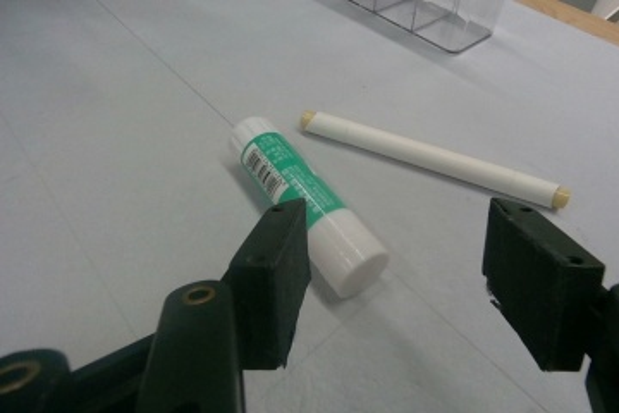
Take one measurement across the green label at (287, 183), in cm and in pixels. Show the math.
Physical span ≈ 2.1 cm
Edge pixels: (270, 199), (306, 166)
Span in pixels = sqrt((306 - 270)^2 + (199 - 166)^2) = 49 px
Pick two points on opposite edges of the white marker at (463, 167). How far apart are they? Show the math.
Physical span ≈ 14.4 cm
Edge pixels: (303, 117), (567, 200)
Span in pixels = sqrt((567 - 303)^2 + (200 - 117)^2) = 277 px
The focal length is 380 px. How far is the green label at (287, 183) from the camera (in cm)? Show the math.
Distance from the camera = focal length * physical span / span in pixels = 380 * 2.1 / 49 = 16.3 cm
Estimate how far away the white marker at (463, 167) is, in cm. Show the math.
Distance from the camera = focal length * physical span / span in pixels = 380 * 14.4 / 277 = 19.8 cm
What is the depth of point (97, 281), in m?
0.150
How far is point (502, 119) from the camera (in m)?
0.236
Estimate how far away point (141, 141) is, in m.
0.201
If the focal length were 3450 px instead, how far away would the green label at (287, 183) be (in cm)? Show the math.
Distance from the camera = focal length * physical span / span in pixels = 3450 * 2.1 / 49 = 147.9 cm
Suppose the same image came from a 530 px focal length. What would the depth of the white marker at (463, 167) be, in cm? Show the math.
Distance from the camera = focal length * physical span / span in pixels = 530 * 14.4 / 277 = 27.6 cm
